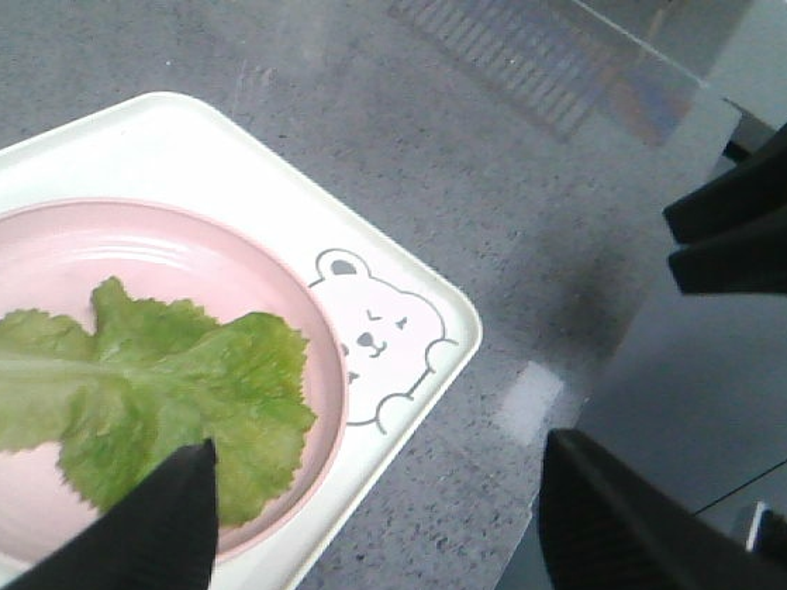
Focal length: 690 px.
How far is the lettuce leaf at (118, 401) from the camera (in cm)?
31.6
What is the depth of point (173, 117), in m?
0.438
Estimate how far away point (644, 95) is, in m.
0.693
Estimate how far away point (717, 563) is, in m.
0.077
